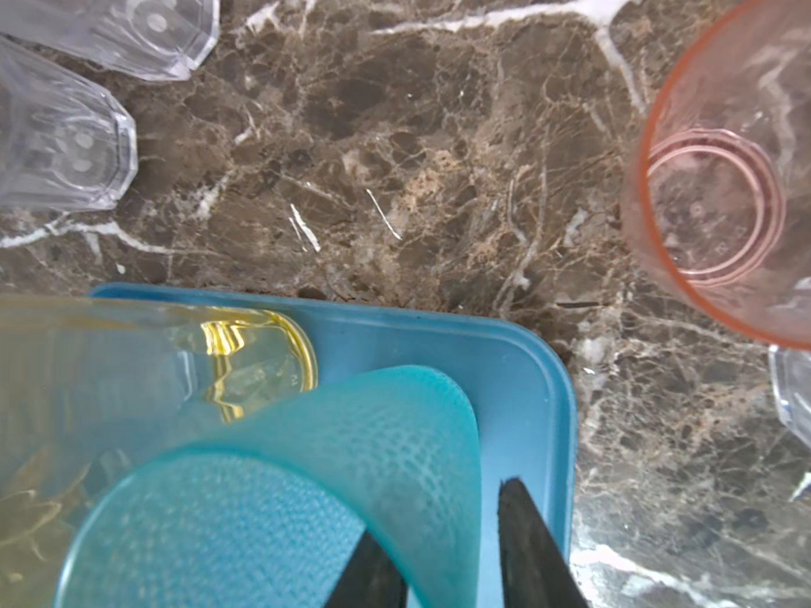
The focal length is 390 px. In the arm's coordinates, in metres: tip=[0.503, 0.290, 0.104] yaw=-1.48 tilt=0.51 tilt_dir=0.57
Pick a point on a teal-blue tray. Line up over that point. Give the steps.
Teal-blue tray: pixel (500, 362)
Going straight down, the gripper lands at: (497, 400)
Gap right in the image ~ 0.001 m
Gap up in the image ~ 0.016 m
Image right, in the arm's axes = (cos(yaw), sin(yaw)) = (cos(-1.48), sin(-1.48)) = (0.091, -0.996)
Image up, in the arm's axes = (-sin(yaw), cos(yaw)) = (0.996, 0.091)
Move = gap right * image right + gap up * image up = 0.001 * (0.091, -0.996) + 0.016 * (0.996, 0.091) = (0.016, 0.000) m
New position = tip + move = (0.503, 0.290) + (0.016, 0.000) = (0.519, 0.290) m
Length of the move = sqrt(0.016**2 + 0.000**2) = 0.016 m
Lined up already (within 0.02 m)? 0.016 < 0.02, so yes
